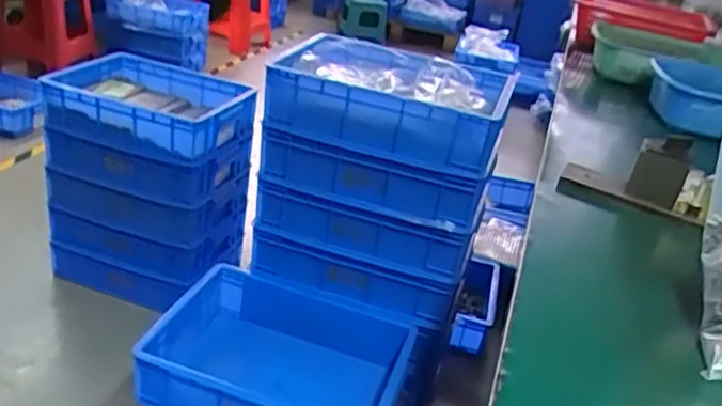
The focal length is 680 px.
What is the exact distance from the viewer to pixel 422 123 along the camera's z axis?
43.18 inches

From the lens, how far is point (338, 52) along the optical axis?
132.9cm

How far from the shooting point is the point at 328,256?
124.1 centimetres

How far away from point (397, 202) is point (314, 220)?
16.2 cm

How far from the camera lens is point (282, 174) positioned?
121.9 centimetres

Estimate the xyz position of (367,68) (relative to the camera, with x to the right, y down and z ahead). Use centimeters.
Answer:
(1.3, -25.7, 130.7)

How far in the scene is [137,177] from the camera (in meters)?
1.479

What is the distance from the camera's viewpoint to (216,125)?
4.766 feet

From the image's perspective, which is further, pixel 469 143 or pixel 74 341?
pixel 74 341

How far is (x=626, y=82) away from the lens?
44.52 inches

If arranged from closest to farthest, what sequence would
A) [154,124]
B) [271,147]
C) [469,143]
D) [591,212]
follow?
1. [591,212]
2. [469,143]
3. [271,147]
4. [154,124]

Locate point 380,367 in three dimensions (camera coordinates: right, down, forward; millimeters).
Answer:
(36, 301, 1251)

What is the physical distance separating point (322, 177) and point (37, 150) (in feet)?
4.367

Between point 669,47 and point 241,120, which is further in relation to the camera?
point 241,120

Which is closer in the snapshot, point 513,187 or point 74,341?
point 74,341

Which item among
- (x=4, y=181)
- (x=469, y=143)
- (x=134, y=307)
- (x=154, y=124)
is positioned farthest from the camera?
(x=4, y=181)

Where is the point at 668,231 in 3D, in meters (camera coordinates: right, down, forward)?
(0.341, 0.031, 0.757)

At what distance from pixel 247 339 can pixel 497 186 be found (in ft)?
4.087

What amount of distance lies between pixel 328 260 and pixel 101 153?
0.589 m

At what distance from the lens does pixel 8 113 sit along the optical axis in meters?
2.240

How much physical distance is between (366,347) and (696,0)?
1.169 metres

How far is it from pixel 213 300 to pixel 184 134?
0.369m

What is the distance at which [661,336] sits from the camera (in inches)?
23.41
